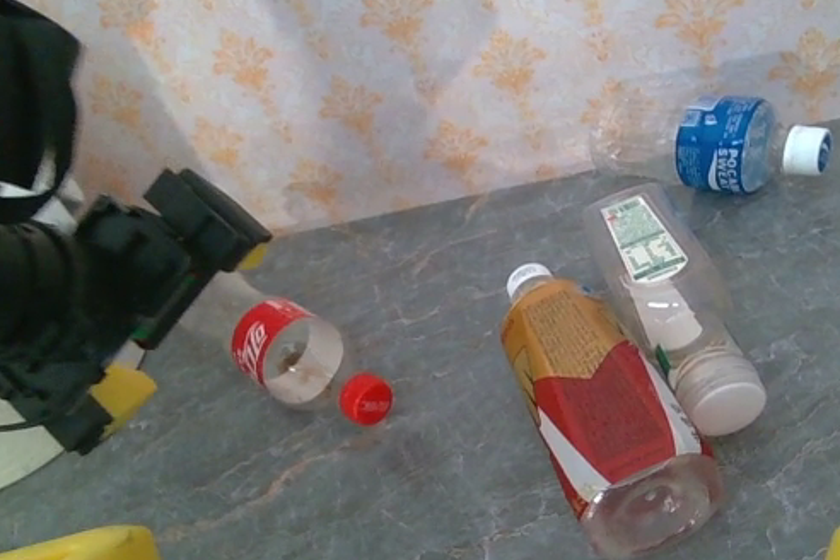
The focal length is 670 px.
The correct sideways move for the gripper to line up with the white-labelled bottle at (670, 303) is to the right.
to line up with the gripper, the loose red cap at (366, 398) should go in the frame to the right.
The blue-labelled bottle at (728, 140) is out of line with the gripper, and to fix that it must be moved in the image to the left.
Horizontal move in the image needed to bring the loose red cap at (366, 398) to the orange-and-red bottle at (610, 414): right.
